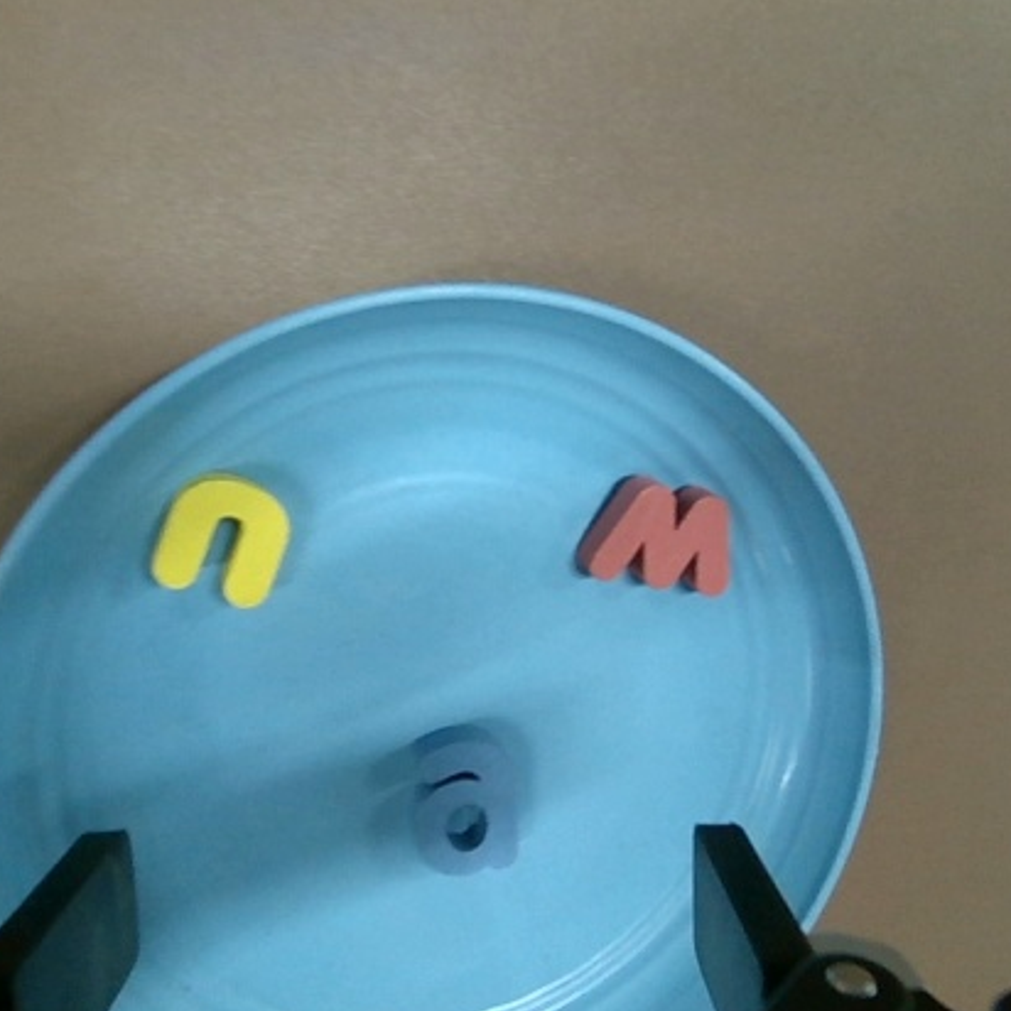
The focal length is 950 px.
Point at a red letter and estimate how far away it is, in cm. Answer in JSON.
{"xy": [656, 528], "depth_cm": 21.2}
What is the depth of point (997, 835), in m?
0.270
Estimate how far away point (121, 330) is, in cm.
18.7
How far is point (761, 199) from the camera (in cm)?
21.9
